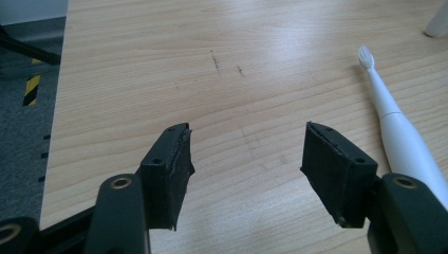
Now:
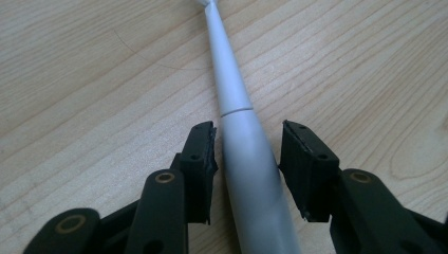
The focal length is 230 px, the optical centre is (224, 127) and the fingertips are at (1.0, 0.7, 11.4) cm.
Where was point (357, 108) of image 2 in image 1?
out of view
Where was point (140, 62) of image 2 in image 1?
[323, 88]
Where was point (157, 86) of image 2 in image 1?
[334, 101]
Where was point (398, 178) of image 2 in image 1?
out of view
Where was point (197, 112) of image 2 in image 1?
[359, 118]
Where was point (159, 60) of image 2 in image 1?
[334, 90]
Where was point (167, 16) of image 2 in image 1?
[338, 72]
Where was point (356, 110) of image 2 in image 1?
out of view
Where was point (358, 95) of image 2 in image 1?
out of view
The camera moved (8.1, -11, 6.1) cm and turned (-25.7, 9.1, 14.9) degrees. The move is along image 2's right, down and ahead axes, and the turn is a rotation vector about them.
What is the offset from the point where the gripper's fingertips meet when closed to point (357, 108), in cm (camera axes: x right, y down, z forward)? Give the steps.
Match in image 1: out of view, so can't triangulate
Depth by eye ≈ 12.4 cm
Right of the camera = (x - centre x) × depth / focal length = (357 - 224) × 12.4 / 230 = 7.2 cm
Down from the camera = (y - centre y) × depth / focal length = (108 - 127) × 12.4 / 230 = -1.0 cm
From the fingertips = (right, down, depth) - fingertips = (7.2, -1.0, 12.4) - (1.0, 0.7, 11.4) = (6.2, -1.7, 1.0) cm
Between the fingers? no
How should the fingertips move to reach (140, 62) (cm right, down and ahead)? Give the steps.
Match in image 1: (323, 88)
Lens distortion: small
Without the rotation = (323, 88) rotated by (25.7, -9.1, -14.9) degrees = (269, -55)
Shift in x = 269 - 140 = 129 px
Pixels from centre = 269 - 224 = 45 px
Depth = (focal length × move right - pixels from centre × move ahead) / shift = (230 × 8.1 - 45 × 6.1) / 129 = (1863 - 274.5) / 129 = 1588.5 / 129 = 12.3 cm
Right of the camera = (x - centre x) × depth / focal length = (140 - 224) × 12.3 / 230 = -4.5 cm
Down from the camera = (y - centre y) × depth / focal length = (62 - 127) × 12.3 / 230 = -3.5 cm
From the fingertips = (right, down, depth) - fingertips = (-4.5, -3.5, 12.3) - (1.0, 0.7, 11.4) = (-5.5, -4.2, 0.9) cm
Between the fingers? no
